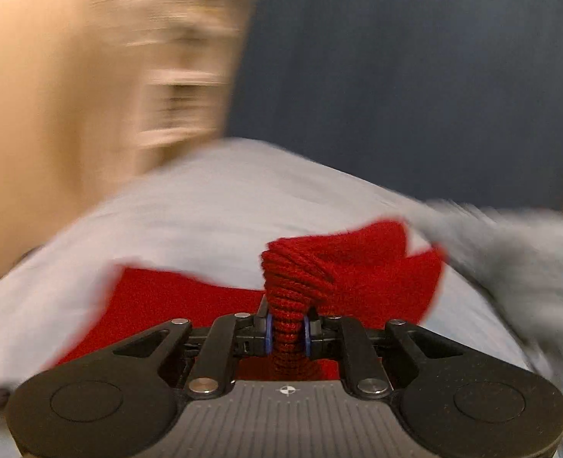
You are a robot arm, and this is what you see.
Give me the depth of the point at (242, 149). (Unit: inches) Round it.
45 inches

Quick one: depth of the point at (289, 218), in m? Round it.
0.72 meters

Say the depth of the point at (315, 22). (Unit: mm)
1020 millimeters

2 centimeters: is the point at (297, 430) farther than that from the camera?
Yes

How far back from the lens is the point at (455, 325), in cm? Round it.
49 centimeters

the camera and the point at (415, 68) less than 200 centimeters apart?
Yes

